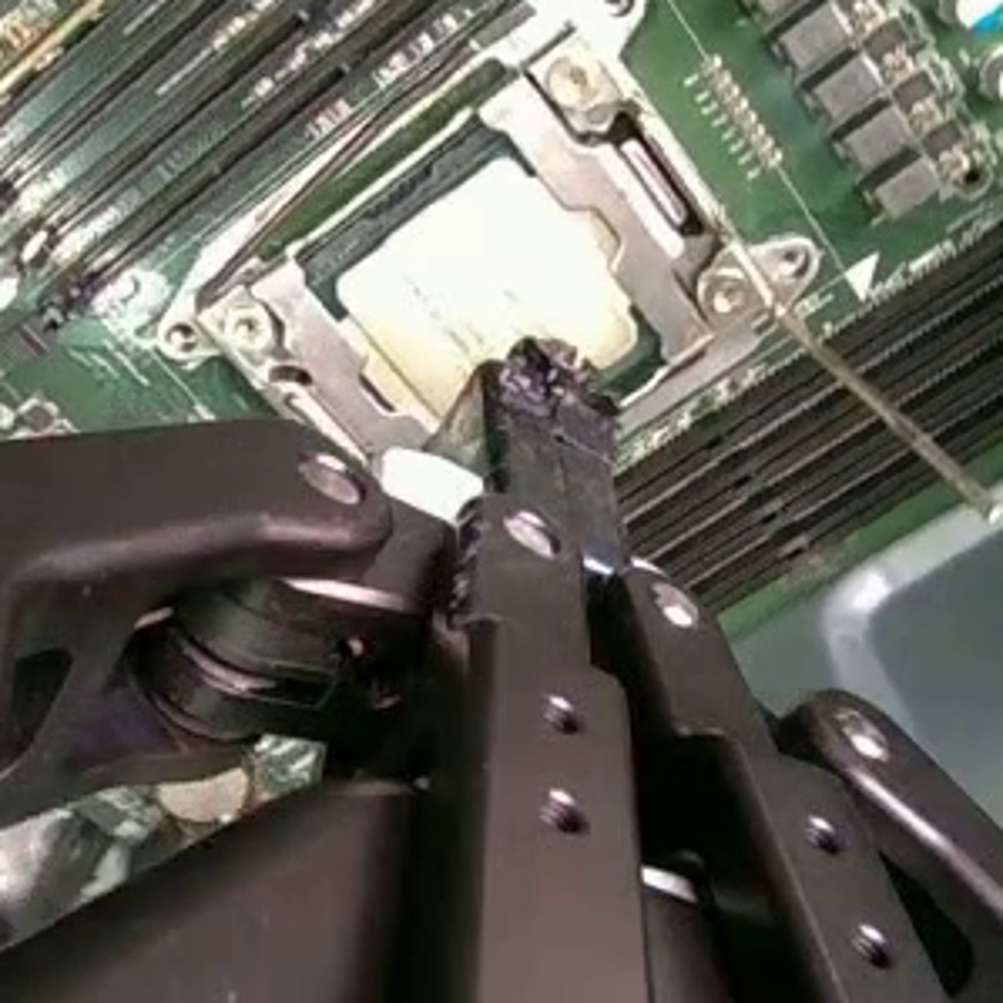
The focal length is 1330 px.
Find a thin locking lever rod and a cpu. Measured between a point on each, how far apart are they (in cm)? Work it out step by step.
Thin locking lever rod: at (883, 410), depth ≈ 24.3 cm
Cpu: at (481, 276), depth ≈ 22.6 cm
Offset in the image plane ≈ 7.8 cm
Depth offset = 24.3 - 22.6 = 1.7 cm
Total distance = √(offset in the image plane² + depth offset²) = √(7.8² + 1.7²) = 8.0 cm
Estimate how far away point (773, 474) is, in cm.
25.2
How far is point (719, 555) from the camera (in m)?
0.262
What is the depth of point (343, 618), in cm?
11.1
